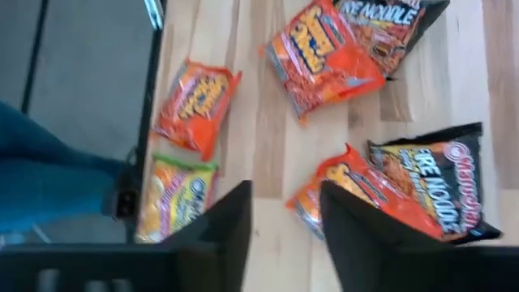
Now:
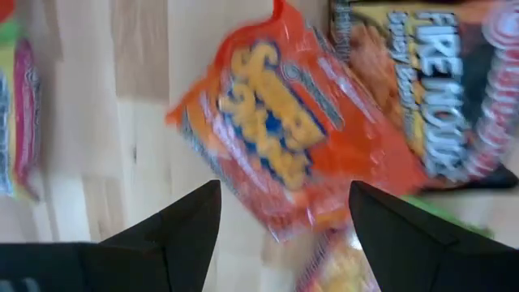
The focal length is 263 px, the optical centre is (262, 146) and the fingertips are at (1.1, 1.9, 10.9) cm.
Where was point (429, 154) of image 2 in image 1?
[438, 216]
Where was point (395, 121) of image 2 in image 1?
[414, 199]
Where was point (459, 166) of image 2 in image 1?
[458, 222]
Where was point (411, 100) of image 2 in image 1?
[420, 187]
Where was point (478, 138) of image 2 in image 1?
[461, 204]
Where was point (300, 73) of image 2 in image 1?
[361, 177]
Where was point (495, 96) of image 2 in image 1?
[460, 183]
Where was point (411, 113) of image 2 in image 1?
[422, 194]
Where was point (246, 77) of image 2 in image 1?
[335, 179]
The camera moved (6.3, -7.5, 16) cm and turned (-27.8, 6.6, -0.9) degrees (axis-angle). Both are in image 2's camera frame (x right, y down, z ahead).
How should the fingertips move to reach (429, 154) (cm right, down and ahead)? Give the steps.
Same point in image 1: (438, 216)
Lens distortion: small
With the camera's turn undone = (438, 216) rotated by (27.8, -6.6, 0.9) degrees = (395, 88)
Shift in y = 88 − 154 = -66 px
Pixels from centre = 88 − 146 = -58 px
Depth = (focal length × move down − pixels from centre × move ahead) / shift = (263 × (-7.5) − (-58) × 16) / (-66) = (-1972.5 − (-928)) / (-66) = -1044.5 / (-66) = 15.8 cm
Right of the camera ≈ 10.2 cm
Down from the camera ≈ 0.5 cm
From the fingertips = (right, down, depth) − fingertips = (10.2, 0.5, 15.8) − (1.1, 1.9, 10.9) = (9.1, -1.4, 4.9) cm
Between the fingers? no
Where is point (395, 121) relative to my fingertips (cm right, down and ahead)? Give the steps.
Same point in image 1: (414, 199)
Lens distortion: small
With the camera's turn undone = (414, 199) rotated by (27.8, -6.6, 0.9) degrees = (378, 71)
Shift in y = 71 − 121 = -50 px
Pixels from centre = 71 − 146 = -75 px
Depth = (focal length × move down − pixels from centre × move ahead) / shift = (263 × (-7.5) − (-75) × 16) / (-50) = (-1972.5 − (-1200)) / (-50) = -772.5 / (-50) = 15.4 cm
Right of the camera = (x − centre x) × depth / focal length = (395 − 262) × 15.4 / 263 = 7.8 cm
Down from the camera = (y − centre y) × depth / focal length = (121 − 146) × 15.4 / 263 = -1.5 cm
From the fingertips = (right, down, depth) − fingertips = (7.8, -1.5, 15.4) − (1.1, 1.9, 10.9) = (6.7, -3.4, 4.5) cm
Between the fingers? no
